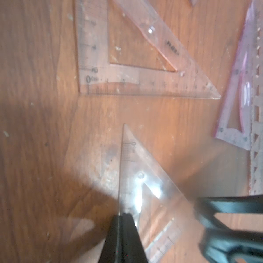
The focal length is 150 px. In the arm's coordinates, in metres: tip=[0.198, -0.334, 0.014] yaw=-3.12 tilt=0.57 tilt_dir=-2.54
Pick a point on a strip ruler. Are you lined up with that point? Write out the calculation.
Strip ruler: at (259, 114)
Going straight down, the gripper lands at: (122, 215)
Gap right in the image ≈ 0.165 m
Gap up in the image ≈ 0.057 m
Image right, in the arm's axes = (cos(yaw), sin(yaw)) = (cos(-3.12), sin(-3.12)) = (-1.000, -0.022)
Image up, in the arm's axes = (-sin(yaw), cos(yaw)) = (0.022, -1.000)
Move = gap right × image right + gap up × image up = 0.165 × (-1.000, -0.022) + 0.057 × (0.022, -1.000) = (-0.164, -0.061) m
New position = tip + move = (0.198, -0.334) + (-0.164, -0.061) = (0.034, -0.395) m
Distance to move = √((-0.164)² + (-0.061)²) = 0.175 m
Lined up (within 0.02 m)? 0.175 ≥ 0.02, so no
